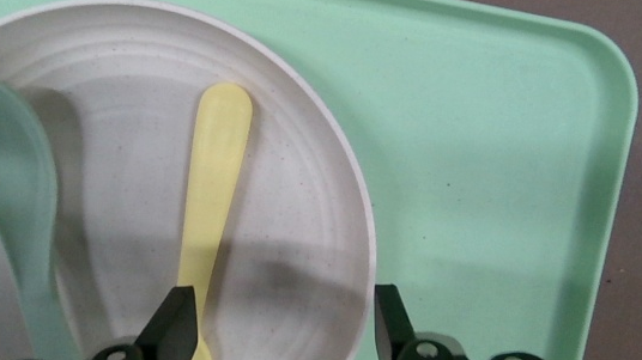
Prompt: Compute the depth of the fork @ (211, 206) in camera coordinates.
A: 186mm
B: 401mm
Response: A

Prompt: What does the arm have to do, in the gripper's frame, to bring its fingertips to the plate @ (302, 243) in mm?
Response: Right 6mm, up 10mm, forward 36mm.

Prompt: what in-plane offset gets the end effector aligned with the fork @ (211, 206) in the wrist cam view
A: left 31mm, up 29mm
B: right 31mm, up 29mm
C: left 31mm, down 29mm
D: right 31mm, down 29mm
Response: A

